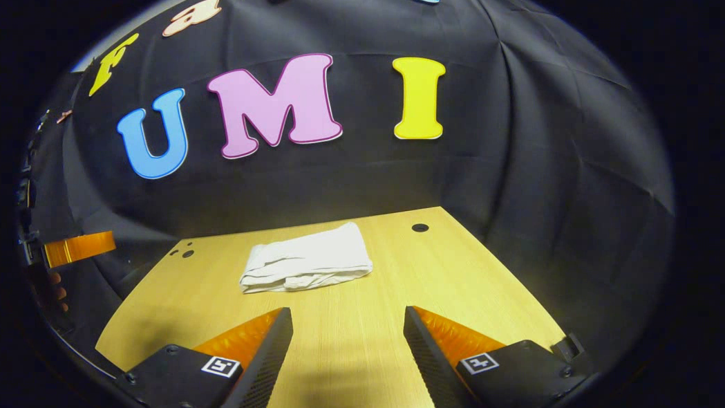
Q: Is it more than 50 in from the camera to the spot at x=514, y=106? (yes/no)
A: No.
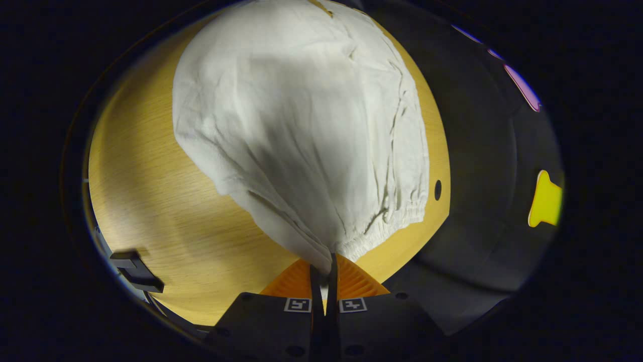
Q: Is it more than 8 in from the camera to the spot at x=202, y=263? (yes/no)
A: No.
